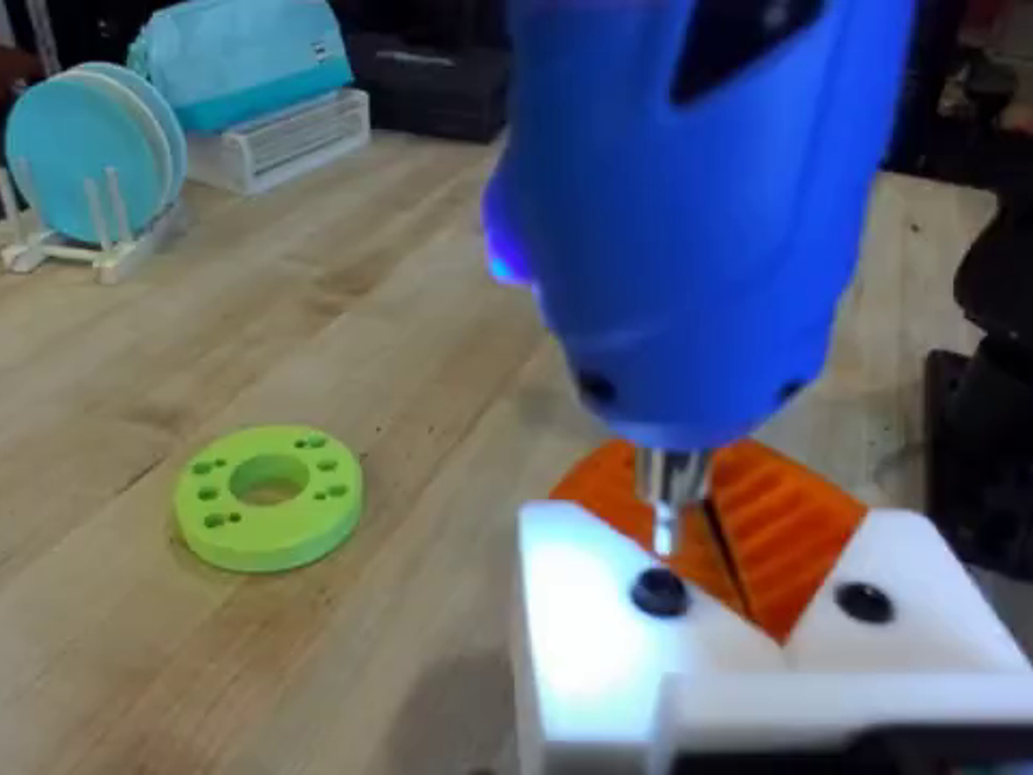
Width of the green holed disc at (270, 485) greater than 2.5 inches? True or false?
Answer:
true
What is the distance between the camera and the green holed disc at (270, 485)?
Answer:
approx. 16.1 inches
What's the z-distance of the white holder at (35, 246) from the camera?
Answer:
approx. 23.1 inches
